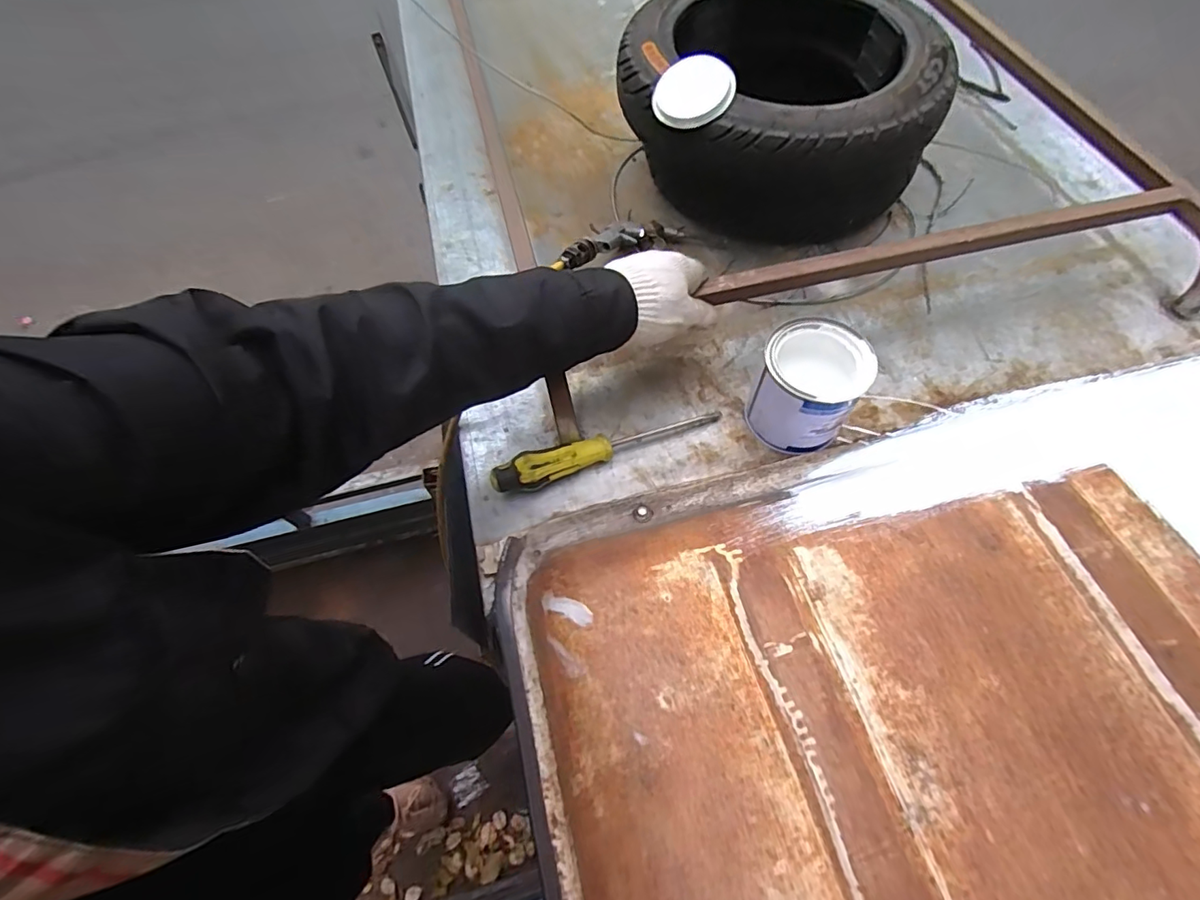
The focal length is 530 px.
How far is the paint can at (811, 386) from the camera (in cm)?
49.1
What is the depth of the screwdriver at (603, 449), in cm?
50.1
